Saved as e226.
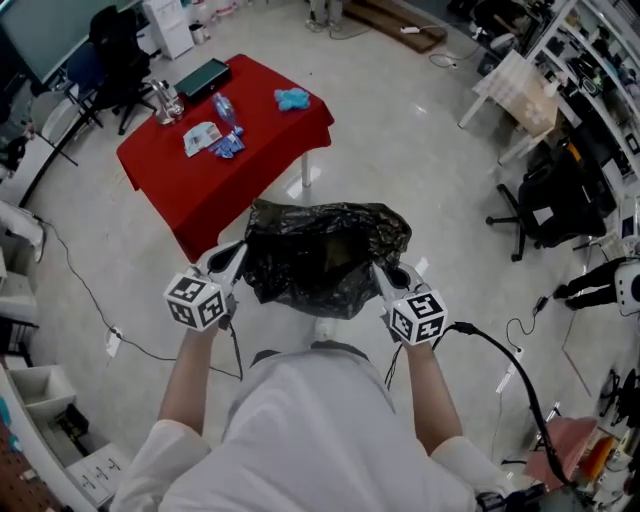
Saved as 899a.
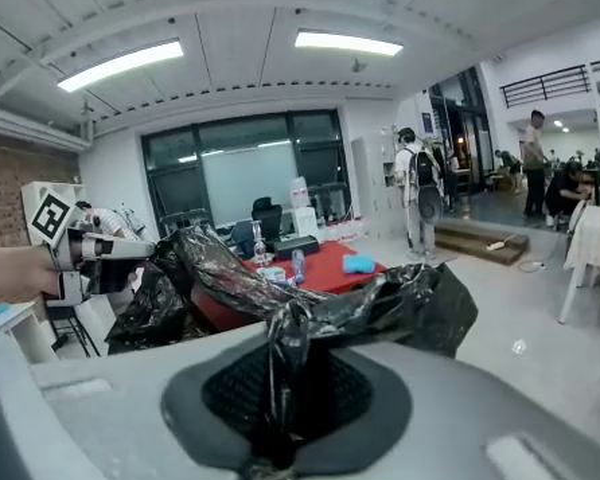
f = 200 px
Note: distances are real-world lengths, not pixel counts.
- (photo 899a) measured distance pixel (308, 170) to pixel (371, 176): 1.16 m
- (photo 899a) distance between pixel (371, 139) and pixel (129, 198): 4.05 m
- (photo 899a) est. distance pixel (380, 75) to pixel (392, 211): 2.41 m
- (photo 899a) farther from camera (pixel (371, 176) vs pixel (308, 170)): pixel (308, 170)
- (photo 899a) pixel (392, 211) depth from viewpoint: 3.36 m
